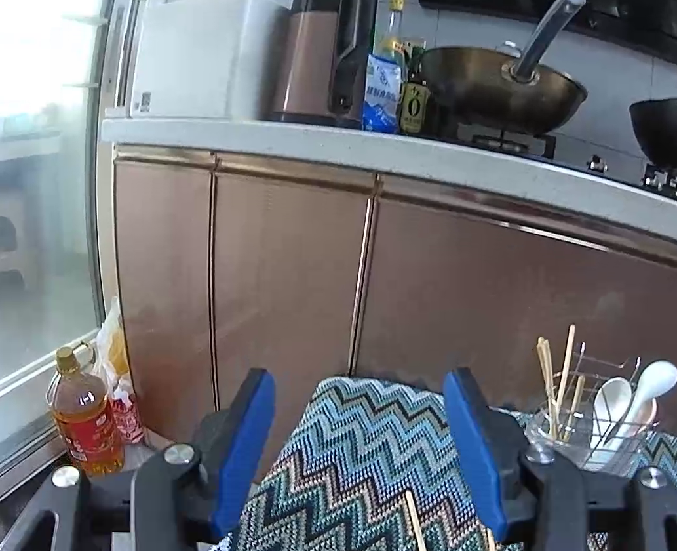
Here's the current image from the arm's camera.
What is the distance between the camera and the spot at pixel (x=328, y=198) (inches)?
20.8
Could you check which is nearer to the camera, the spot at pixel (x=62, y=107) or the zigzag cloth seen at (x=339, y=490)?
zigzag cloth seen at (x=339, y=490)
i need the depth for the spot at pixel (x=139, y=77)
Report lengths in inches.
23.4
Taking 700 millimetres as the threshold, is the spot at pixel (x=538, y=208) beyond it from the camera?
no
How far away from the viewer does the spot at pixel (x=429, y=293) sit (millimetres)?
517
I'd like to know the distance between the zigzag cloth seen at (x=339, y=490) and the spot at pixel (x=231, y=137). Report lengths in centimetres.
48.5
